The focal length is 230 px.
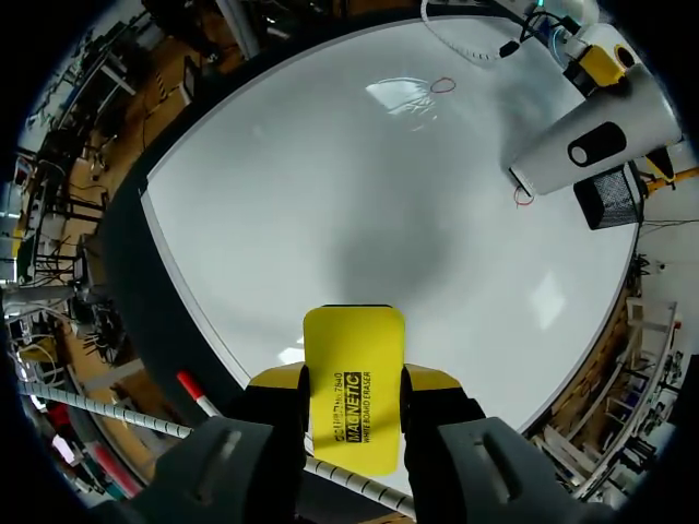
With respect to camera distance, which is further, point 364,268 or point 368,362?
point 364,268

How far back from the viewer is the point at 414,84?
196 millimetres

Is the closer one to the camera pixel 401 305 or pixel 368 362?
pixel 368 362

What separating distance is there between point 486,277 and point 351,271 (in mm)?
129

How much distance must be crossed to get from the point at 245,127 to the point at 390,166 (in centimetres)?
16.3

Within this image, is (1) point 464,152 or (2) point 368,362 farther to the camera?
(1) point 464,152

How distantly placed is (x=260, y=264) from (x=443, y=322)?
0.570 ft

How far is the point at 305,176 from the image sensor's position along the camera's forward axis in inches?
7.69

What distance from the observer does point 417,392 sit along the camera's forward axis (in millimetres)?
79

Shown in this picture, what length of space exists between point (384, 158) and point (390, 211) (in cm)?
5.2

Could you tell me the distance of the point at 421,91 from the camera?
0.196 m

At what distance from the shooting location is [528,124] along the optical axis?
0.196 m

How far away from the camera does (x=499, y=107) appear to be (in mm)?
196

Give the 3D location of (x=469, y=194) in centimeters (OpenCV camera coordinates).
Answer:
(11.0, -7.0, 19.5)

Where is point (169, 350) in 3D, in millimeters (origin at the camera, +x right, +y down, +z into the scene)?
(-223, 101, 197)

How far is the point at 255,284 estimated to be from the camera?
7.66 inches

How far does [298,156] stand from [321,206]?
57 mm

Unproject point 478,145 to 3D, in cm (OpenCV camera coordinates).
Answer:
(13.3, -13.0, 19.6)

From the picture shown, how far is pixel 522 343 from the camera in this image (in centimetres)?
19.4

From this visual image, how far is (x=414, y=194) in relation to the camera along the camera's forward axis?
0.640ft

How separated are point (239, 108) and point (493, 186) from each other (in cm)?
29.4
